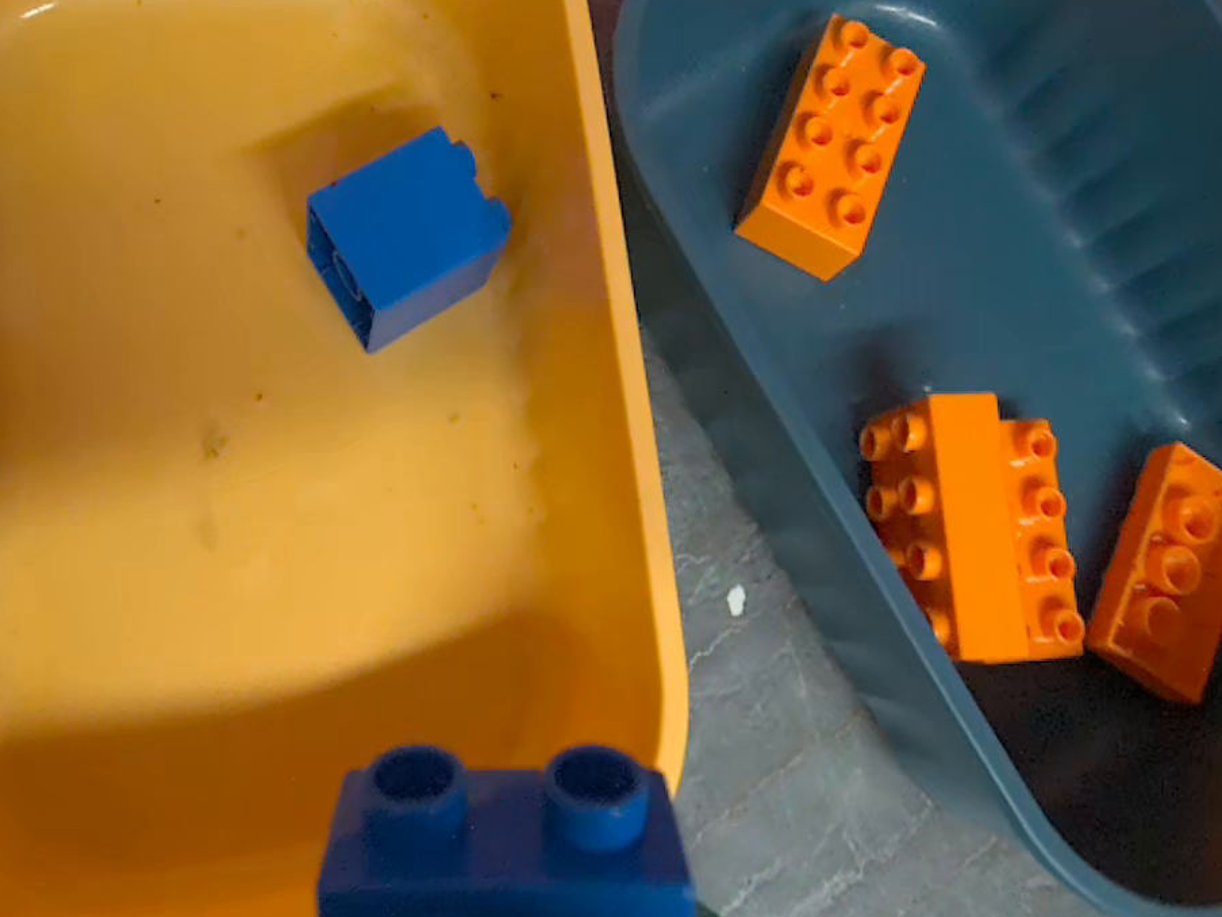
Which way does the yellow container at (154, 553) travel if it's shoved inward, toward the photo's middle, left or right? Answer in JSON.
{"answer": "right"}
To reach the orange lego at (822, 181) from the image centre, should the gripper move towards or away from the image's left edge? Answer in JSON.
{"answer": "away from"}
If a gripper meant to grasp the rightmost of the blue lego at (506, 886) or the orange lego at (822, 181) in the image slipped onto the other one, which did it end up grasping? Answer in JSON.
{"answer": "the blue lego"}
